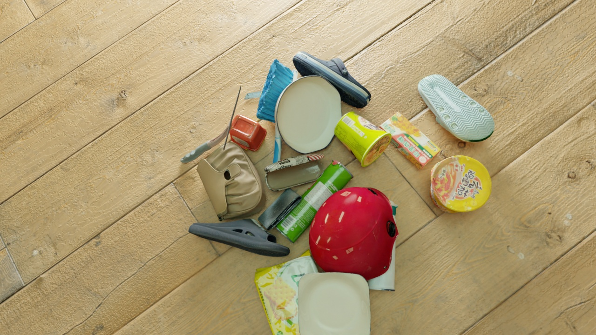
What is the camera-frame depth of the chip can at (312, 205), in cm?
110.5
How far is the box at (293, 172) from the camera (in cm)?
111.5
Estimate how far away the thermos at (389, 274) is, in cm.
106.2
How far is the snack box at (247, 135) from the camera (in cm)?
117.2
